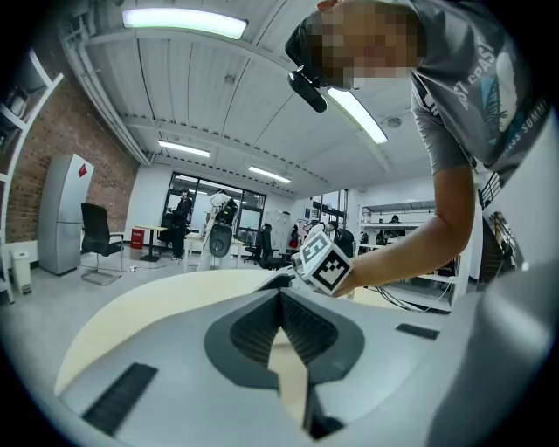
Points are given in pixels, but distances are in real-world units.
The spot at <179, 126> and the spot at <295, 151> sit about 2.3 metres from each other.
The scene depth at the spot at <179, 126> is 1.8 metres.
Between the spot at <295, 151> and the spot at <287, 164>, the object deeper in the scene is the spot at <287, 164>.
